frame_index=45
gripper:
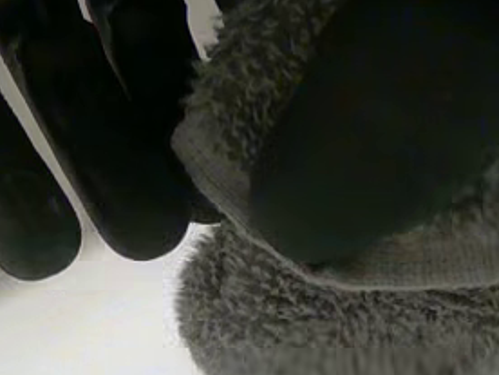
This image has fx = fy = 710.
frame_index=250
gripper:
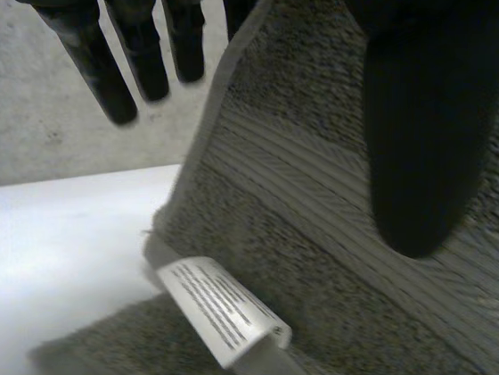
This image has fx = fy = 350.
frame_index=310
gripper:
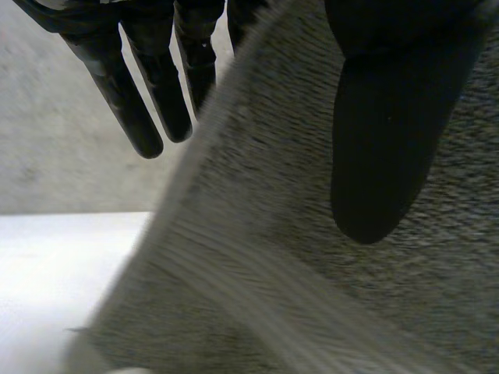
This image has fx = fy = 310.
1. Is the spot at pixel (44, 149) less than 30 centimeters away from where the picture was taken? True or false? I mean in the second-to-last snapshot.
False
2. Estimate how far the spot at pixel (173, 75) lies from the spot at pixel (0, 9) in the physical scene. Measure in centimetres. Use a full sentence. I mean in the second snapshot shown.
The real-world distance between the spot at pixel (0, 9) and the spot at pixel (173, 75) is approximately 31.9 centimeters.
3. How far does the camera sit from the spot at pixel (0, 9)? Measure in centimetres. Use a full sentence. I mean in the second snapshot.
The depth of the spot at pixel (0, 9) is 50.5 centimeters.
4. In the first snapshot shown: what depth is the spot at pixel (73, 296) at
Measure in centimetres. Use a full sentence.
From the lens, the spot at pixel (73, 296) is about 56.4 centimeters away.
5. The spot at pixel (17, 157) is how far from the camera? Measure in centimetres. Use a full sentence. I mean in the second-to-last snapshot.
The estimated depth of the spot at pixel (17, 157) from the camera is 55.0 centimeters.
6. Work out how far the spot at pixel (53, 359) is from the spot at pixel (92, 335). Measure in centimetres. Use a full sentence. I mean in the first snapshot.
In the real scene, the spot at pixel (53, 359) and the spot at pixel (92, 335) are separated by 3.2 centimeters, point to point.
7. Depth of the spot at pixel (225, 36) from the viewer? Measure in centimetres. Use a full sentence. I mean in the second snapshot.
Along the camera's viewing axis, the spot at pixel (225, 36) is 81.6 centimeters out.
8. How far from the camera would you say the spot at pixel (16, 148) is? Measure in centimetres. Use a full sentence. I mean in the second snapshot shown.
The range from the camera to the spot at pixel (16, 148) is 54.7 centimeters.
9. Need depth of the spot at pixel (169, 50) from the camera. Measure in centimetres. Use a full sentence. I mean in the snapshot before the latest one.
The distance from the camera to the spot at pixel (169, 50) is 73.5 centimeters.
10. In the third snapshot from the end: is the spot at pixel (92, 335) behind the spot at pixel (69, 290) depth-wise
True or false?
False
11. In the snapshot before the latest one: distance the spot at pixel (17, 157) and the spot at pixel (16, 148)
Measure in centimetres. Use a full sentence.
Between the spot at pixel (17, 157) and the spot at pixel (16, 148), the distance is 1.4 centimeters.
